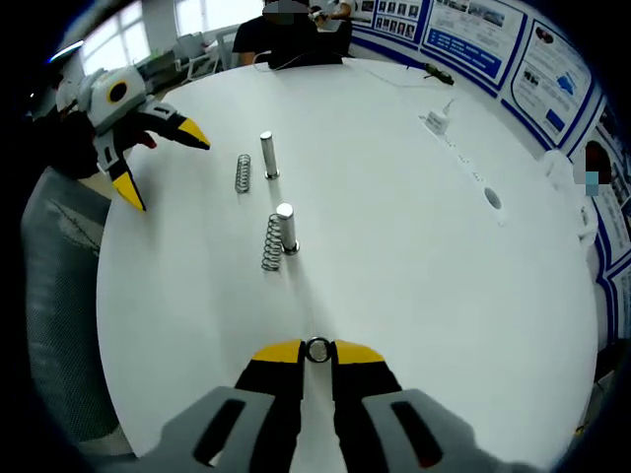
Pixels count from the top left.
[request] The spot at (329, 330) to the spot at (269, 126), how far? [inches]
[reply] 11.2
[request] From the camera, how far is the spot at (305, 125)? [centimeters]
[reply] 27.5
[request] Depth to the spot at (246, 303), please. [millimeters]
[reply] 162
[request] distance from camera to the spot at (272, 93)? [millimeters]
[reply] 333
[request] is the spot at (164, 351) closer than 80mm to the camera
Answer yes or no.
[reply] No.
